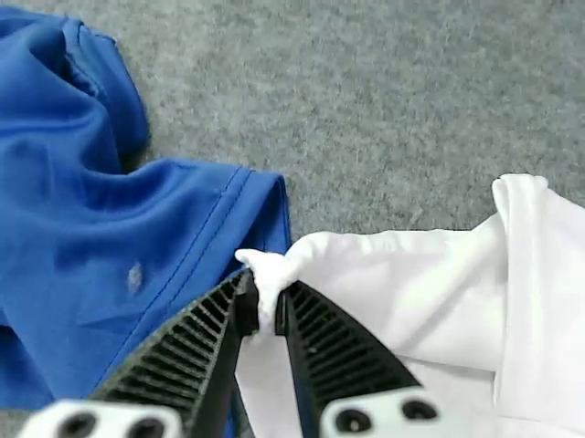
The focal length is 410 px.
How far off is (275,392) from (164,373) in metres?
0.072

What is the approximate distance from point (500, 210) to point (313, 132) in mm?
94

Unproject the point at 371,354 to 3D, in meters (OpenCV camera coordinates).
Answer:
(0.020, 0.031, 0.093)

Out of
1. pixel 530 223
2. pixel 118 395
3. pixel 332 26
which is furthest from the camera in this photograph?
pixel 332 26

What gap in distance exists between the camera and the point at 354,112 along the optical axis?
0.709ft

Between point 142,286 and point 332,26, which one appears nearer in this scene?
point 142,286

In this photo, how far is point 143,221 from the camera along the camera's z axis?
15.8 centimetres

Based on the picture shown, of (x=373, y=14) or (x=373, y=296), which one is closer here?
(x=373, y=296)

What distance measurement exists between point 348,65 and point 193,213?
0.406 ft

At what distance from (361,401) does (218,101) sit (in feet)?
0.556

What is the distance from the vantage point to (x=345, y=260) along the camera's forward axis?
0.164 meters

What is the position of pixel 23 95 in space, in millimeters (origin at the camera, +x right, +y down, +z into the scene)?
(-97, -44, 156)

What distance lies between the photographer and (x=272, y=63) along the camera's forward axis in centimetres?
22.3

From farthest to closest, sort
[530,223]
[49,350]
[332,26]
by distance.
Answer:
1. [332,26]
2. [530,223]
3. [49,350]

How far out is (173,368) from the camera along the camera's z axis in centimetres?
8.9

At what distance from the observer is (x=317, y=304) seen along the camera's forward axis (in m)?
0.113

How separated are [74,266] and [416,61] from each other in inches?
7.78

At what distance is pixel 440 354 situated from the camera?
0.546 feet

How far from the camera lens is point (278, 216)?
186mm

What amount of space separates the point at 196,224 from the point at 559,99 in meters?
0.204

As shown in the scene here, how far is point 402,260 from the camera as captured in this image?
0.172m

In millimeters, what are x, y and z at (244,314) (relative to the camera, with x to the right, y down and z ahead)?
(-11, 30, 122)

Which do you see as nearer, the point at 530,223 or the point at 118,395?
the point at 118,395
